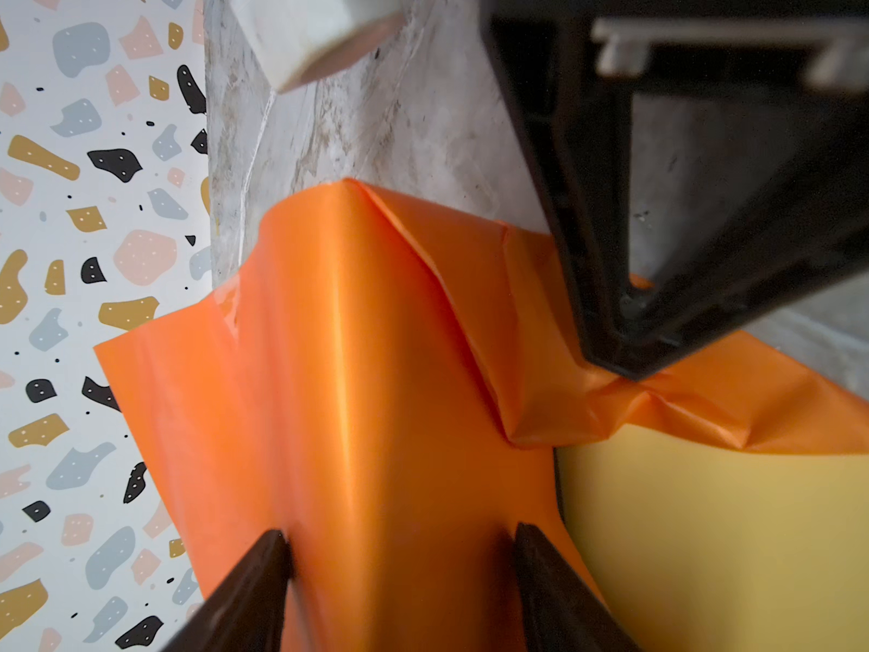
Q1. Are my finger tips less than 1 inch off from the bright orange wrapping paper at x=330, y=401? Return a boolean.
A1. False

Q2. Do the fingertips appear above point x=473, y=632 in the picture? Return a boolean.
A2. True

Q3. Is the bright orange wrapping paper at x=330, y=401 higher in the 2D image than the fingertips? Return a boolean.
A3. True

